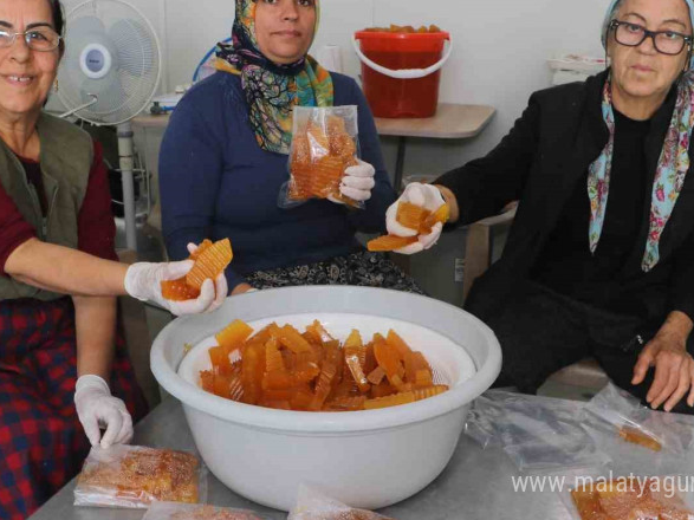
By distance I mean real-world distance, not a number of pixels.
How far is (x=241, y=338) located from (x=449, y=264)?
2.08 meters

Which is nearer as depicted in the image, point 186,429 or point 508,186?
point 186,429

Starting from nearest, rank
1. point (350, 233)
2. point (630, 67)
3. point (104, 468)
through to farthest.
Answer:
point (104, 468) → point (630, 67) → point (350, 233)

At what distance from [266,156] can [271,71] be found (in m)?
0.22

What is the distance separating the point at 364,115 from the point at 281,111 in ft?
0.86

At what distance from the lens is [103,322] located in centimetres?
164

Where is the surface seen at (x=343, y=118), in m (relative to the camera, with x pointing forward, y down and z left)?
(1.76, -0.31, 0.01)

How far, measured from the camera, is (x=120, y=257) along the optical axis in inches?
71.1

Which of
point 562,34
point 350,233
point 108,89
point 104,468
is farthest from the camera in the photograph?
point 562,34

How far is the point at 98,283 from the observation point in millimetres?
1279

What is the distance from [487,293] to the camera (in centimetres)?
206

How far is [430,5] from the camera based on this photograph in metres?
3.49

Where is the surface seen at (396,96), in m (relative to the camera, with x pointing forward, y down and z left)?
(3.09, -0.63, -0.19)

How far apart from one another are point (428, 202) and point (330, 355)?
0.72 metres

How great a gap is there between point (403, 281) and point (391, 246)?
0.54 meters

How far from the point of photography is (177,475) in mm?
1095

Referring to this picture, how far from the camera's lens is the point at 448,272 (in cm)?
325

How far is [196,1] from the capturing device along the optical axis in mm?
3896

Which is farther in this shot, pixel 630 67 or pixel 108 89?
pixel 108 89

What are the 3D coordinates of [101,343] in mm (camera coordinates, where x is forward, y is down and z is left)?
(1620, 171, 503)

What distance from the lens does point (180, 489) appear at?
42.4 inches

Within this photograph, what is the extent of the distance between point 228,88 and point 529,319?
948 mm
